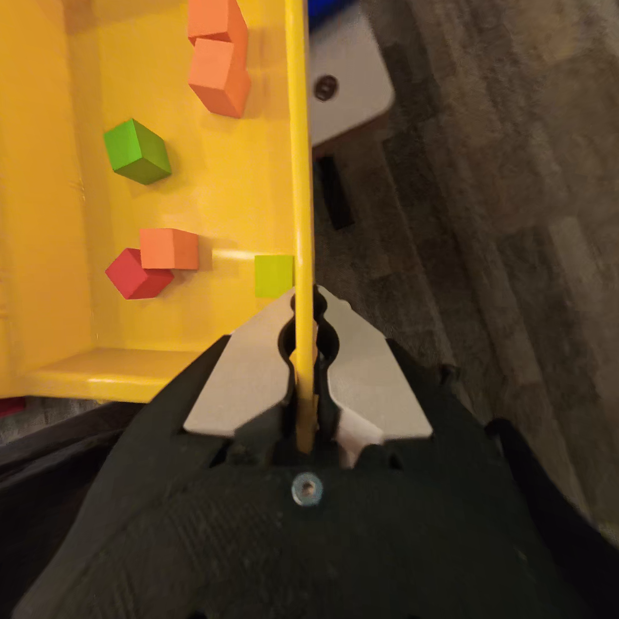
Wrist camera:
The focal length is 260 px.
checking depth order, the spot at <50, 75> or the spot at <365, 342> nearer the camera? spot at <365, 342>
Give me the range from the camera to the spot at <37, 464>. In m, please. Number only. 0.244
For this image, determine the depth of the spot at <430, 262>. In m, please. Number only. 0.970
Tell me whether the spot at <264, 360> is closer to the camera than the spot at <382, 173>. yes
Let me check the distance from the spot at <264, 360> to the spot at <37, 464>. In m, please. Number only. 0.316
